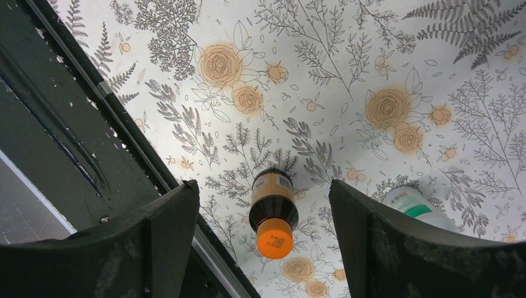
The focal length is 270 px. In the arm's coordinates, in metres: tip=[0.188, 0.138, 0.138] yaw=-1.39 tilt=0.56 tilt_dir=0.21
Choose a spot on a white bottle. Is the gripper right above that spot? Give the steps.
White bottle: pixel (404, 198)
Going straight down, the gripper lands at: (268, 128)
Error right in the image: about 0.142 m
Error up in the image: about -0.070 m
Image right, in the arm's axes = (cos(yaw), sin(yaw)) = (cos(-1.39), sin(-1.39)) = (0.180, -0.984)
Image up, in the arm's axes = (-sin(yaw), cos(yaw)) = (0.984, 0.180)
Move = error right * image right + error up * image up = 0.142 * (0.180, -0.984) + (-0.070) * (0.984, 0.180) = (-0.043, -0.152) m
Goal = tip + move = (0.188, 0.138) + (-0.043, -0.152) = (0.145, -0.014) m
Length of the move = sqrt((-0.043)^2 + (-0.152)^2) = 0.158 m
Lined up (within 0.02 m)? 0.158 >= 0.02, so no
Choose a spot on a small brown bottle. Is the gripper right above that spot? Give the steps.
Small brown bottle: pixel (273, 215)
Going straight down, the gripper lands at: (268, 128)
Error right in the image: about 0.005 m
Error up in the image: about -0.054 m
Image right, in the arm's axes = (cos(yaw), sin(yaw)) = (cos(-1.39), sin(-1.39)) = (0.180, -0.984)
Image up, in the arm's axes = (-sin(yaw), cos(yaw)) = (0.984, 0.180)
Move = error right * image right + error up * image up = 0.005 * (0.180, -0.984) + (-0.054) * (0.984, 0.180) = (-0.052, -0.015) m
Goal = tip + move = (0.188, 0.138) + (-0.052, -0.015) = (0.136, 0.123) m
Length of the move = sqrt((-0.052)^2 + (-0.015)^2) = 0.054 m
Lined up (within 0.02 m)? 0.054 >= 0.02, so no
